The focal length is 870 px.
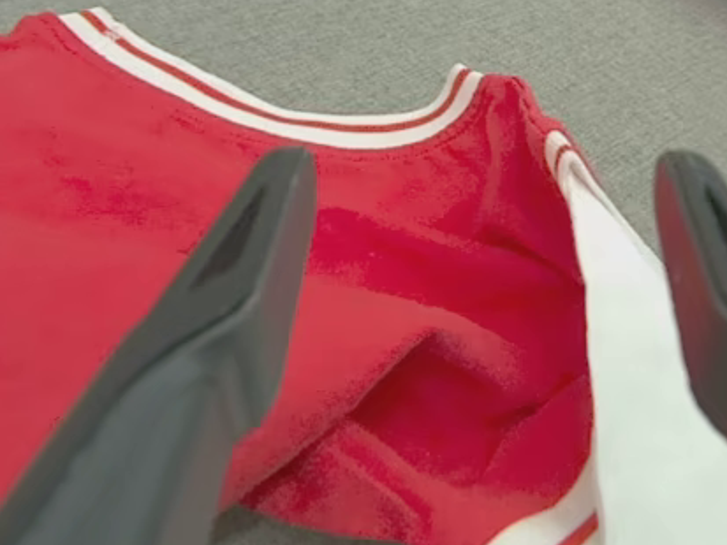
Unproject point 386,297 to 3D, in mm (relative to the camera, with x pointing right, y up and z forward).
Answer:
(5, -5, 192)

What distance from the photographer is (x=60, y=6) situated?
31.8 centimetres

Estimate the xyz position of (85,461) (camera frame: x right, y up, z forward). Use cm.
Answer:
(-2.1, -1.4, 7.2)

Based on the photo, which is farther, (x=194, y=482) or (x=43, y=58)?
(x=43, y=58)

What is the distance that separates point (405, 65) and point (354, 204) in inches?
3.23

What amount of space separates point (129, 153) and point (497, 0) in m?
0.178

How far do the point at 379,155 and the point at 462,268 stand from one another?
0.191ft

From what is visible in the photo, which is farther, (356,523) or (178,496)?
(356,523)

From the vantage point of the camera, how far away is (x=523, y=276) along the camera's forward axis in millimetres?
235

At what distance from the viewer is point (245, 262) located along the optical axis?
0.289 ft

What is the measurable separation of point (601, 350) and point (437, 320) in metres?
0.036

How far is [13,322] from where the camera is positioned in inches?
7.64

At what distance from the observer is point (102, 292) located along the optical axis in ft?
0.666

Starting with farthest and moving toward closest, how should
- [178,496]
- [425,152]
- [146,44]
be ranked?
[146,44] > [425,152] > [178,496]

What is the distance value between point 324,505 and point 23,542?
11.9 centimetres

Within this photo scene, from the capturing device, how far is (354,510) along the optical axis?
181mm

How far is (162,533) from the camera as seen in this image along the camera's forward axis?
7.3 centimetres

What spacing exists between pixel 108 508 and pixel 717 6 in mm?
398

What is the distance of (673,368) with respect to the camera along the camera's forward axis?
0.610 ft

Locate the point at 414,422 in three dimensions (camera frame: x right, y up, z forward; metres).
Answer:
(0.012, -0.034, 0.203)

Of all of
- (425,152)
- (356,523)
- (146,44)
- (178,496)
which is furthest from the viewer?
(146,44)

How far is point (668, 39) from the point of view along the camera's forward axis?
359 mm

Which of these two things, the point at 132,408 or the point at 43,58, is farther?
the point at 43,58
